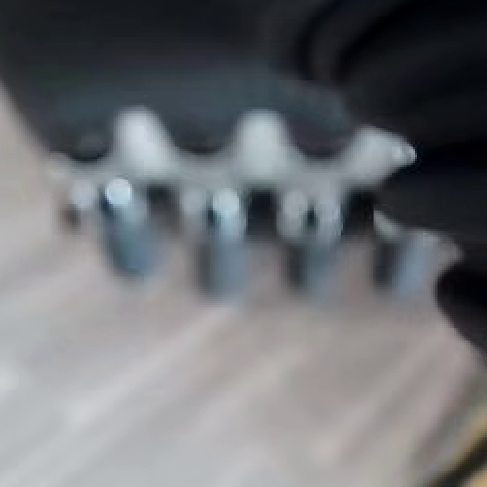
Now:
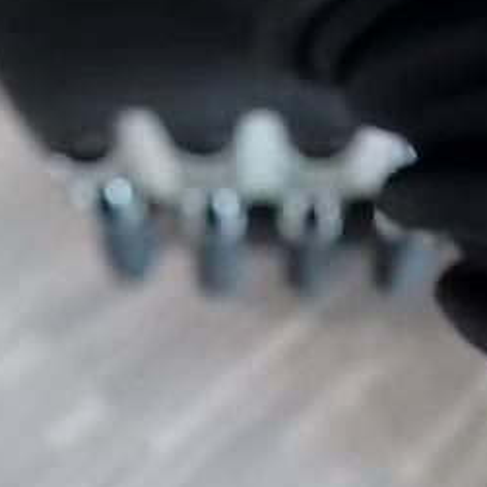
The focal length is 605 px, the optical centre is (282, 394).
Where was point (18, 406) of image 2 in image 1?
out of view
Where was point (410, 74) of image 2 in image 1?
on the gripper
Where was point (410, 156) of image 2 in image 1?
on the gripper
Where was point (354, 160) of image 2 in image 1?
on the gripper
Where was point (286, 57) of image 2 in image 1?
on the gripper
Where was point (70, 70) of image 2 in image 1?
on the gripper
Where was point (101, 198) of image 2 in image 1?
on the gripper
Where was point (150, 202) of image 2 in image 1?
on the gripper
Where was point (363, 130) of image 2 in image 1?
on the gripper
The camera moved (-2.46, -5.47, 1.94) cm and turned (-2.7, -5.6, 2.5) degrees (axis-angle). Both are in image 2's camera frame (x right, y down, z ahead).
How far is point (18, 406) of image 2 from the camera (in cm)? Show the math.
Match in image 1: out of view, so can't triangulate
Estimated depth ≈ 65.4 cm
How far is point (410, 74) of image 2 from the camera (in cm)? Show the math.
Match in image 1: it moves with the camera, so can't triangulate
Estimated depth ≈ 5.9 cm
